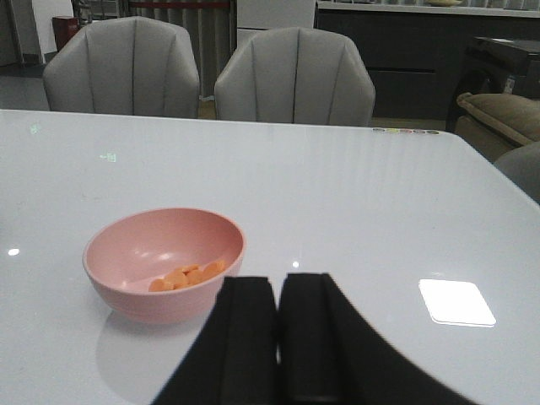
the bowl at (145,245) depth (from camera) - 0.40 m
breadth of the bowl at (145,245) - 0.13 m
